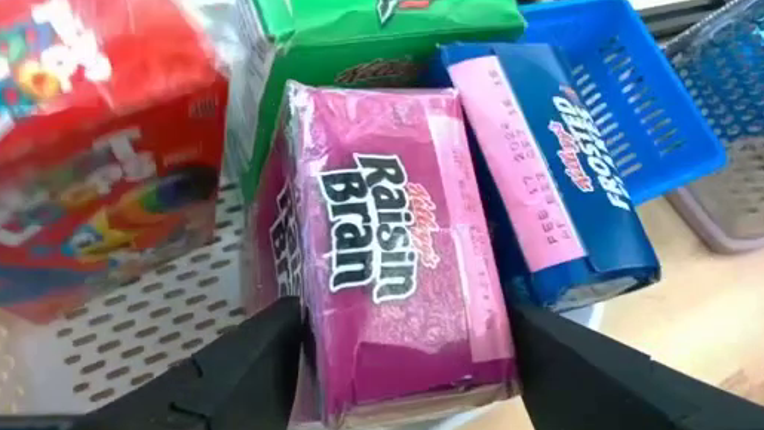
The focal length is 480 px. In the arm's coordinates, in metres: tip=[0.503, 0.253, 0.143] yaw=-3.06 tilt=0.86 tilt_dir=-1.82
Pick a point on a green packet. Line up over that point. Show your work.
Green packet: pixel (346, 24)
Where the gripper would land: (406, 318)
Offset right in the picture ≈ -0.022 m
Offset up in the picture ≈ 0.063 m
Picture right, in the arm's axes = (cos(yaw), sin(yaw)) = (cos(-3.06), sin(-3.06)) = (-0.997, -0.082)
Picture up, in the arm's axes = (-sin(yaw), cos(yaw)) = (0.082, -0.997)
Move = offset right × picture right + offset up × picture up = -0.022 × (-0.997, -0.082) + 0.063 × (0.082, -0.997) = (0.027, -0.061) m
Target = tip + move = (0.503, 0.253) + (0.027, -0.061) = (0.530, 0.192) m
Length of the move = √(0.027² + (-0.061)²) = 0.067 m
Already lined up (within 0.02 m)? 0.067 ≥ 0.02, so no
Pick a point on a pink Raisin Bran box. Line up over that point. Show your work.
Pink Raisin Bran box: pixel (368, 223)
Where the gripper would land: (406, 318)
Offset right in the picture ≈ -0.016 m
Offset up in the picture ≈ 0.012 m
Picture right, in the arm's axes = (cos(yaw), sin(yaw)) = (cos(-3.06), sin(-3.06)) = (-0.997, -0.082)
Picture up, in the arm's axes = (-sin(yaw), cos(yaw)) = (0.082, -0.997)
Move = offset right × picture right + offset up × picture up = -0.016 × (-0.997, -0.082) + 0.012 × (0.082, -0.997) = (0.017, -0.011) m
Target = tip + move = (0.503, 0.253) + (0.017, -0.011) = (0.520, 0.242) m
Length of the move = √(0.017² + (-0.011)²) = 0.02025 m
Already lined up (within 0.02 m)? 0.02025 ≥ 0.02, so no
